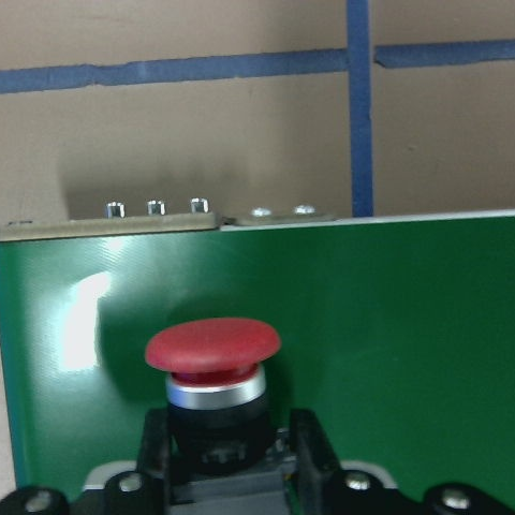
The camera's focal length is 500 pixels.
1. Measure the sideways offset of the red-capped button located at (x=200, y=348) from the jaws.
left by 1.2 centimeters
